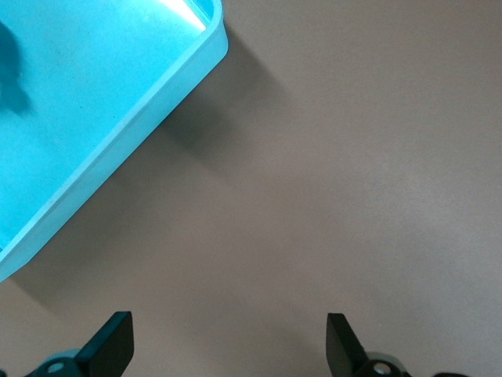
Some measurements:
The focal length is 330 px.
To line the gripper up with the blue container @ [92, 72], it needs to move 12.1 centimetres left.
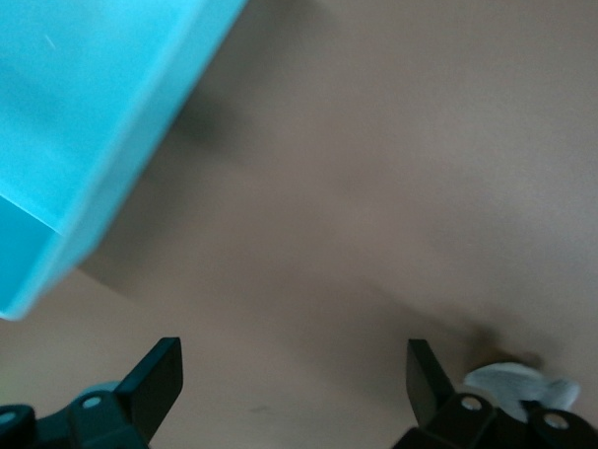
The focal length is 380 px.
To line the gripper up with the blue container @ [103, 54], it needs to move 16.5 centimetres left.
